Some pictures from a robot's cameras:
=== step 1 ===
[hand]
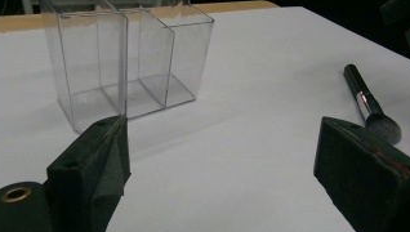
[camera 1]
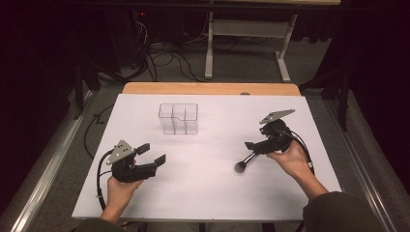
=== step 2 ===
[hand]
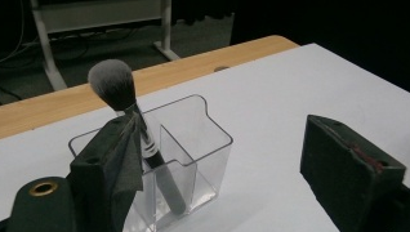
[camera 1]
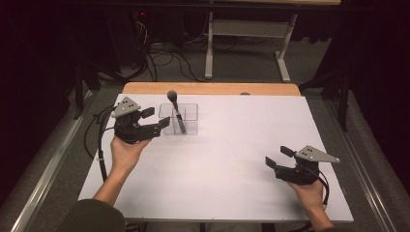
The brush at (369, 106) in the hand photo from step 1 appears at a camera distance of 0.32m.
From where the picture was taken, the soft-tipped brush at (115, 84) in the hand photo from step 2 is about 0.20m away.
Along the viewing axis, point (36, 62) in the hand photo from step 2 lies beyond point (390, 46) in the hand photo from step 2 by 0.89m.
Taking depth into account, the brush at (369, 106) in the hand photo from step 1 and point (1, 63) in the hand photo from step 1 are 0.40m apart.
